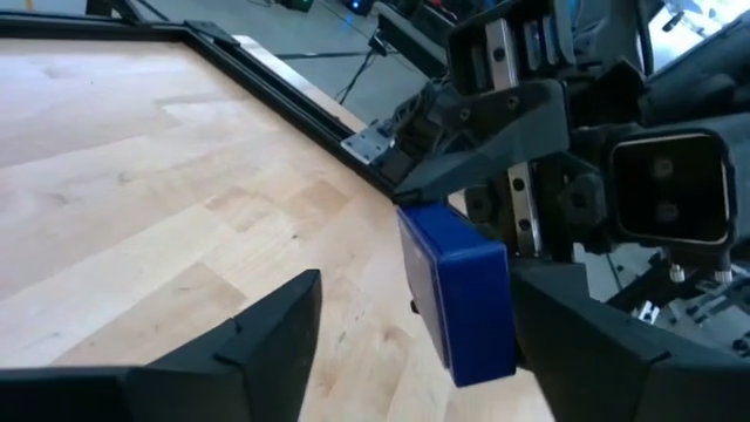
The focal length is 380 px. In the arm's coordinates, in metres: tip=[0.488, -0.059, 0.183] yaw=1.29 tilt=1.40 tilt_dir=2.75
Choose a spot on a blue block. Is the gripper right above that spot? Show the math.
Blue block: at (457, 261)
Going straight down, the gripper lands at: (413, 281)
Error right in the image ≈ -0.004 m
Error up in the image ≈ -0.016 m (as if seen from straight overhead; perspective puts the point's pixel above the landing spot)
Image right, in the arm's axes = (cos(yaw), sin(yaw)) = (cos(1.29), sin(1.29)) = (0.277, 0.961)
Image up, in the arm's axes = (-sin(yaw), cos(yaw)) = (-0.961, 0.277)
Move = error right × image right + error up × image up = -0.004 × (0.277, 0.961) + (-0.016) × (-0.961, 0.277) = (0.014, -0.008) m
New position = tip + move = (0.488, -0.059) + (0.014, -0.008) = (0.502, -0.067) m
Distance to move = √(0.014² + (-0.008)²) = 0.016 m
Lined up (within 0.02 m)? 0.016 < 0.02, so yes
